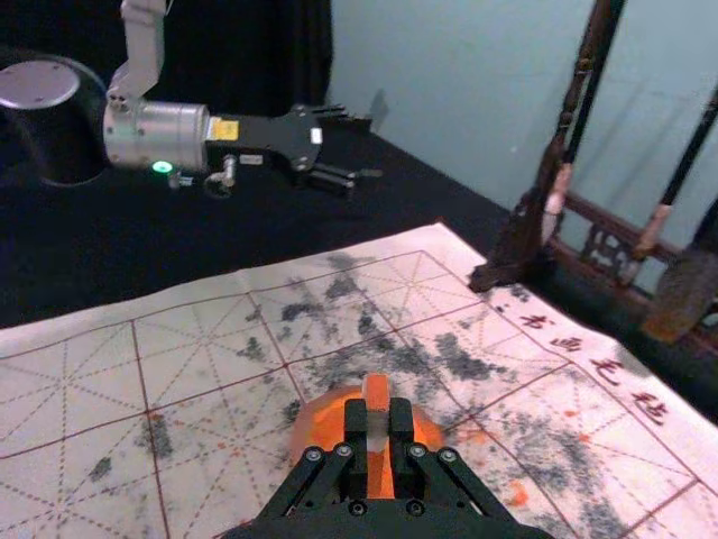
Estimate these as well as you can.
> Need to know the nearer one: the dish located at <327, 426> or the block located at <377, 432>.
block
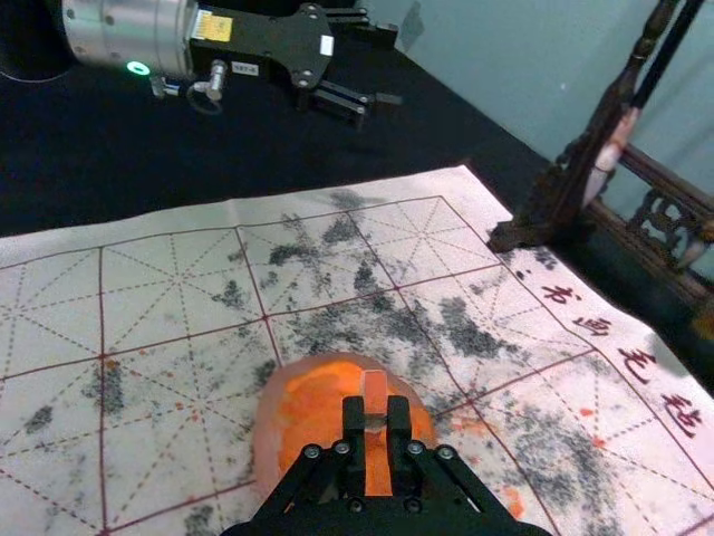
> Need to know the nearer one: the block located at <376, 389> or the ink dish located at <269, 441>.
block
